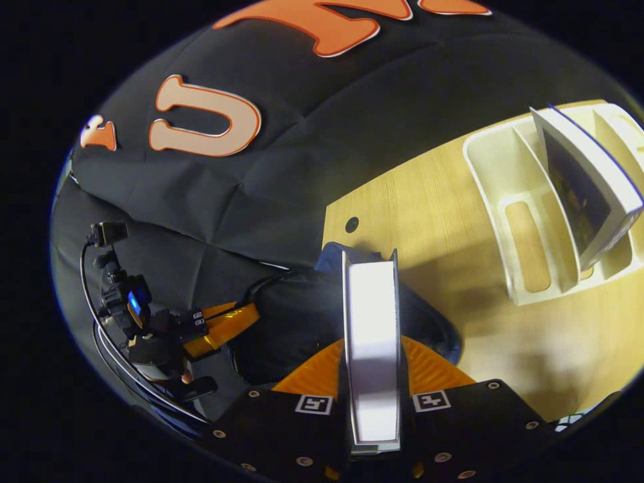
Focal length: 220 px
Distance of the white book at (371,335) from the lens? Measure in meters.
The distance between the lens and the white book at (371,335) is 0.123 m.
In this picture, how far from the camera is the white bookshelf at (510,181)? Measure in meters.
The white bookshelf at (510,181) is at a depth of 0.250 m.
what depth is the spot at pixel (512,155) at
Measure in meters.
From the lens, the spot at pixel (512,155) is about 0.201 m away.
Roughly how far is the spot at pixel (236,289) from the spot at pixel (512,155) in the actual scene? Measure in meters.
As the crow flies, the spot at pixel (236,289) to the spot at pixel (512,155) is 1.034 m.
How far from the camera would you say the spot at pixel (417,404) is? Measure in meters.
From the lens, the spot at pixel (417,404) is about 0.054 m away.
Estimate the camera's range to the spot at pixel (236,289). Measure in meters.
The estimated depth of the spot at pixel (236,289) from the camera is 0.893 m.
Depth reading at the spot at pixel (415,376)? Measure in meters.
The spot at pixel (415,376) sits 0.080 m from the camera.
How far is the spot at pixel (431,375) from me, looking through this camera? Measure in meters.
The image puts the spot at pixel (431,375) at a depth of 0.077 m.
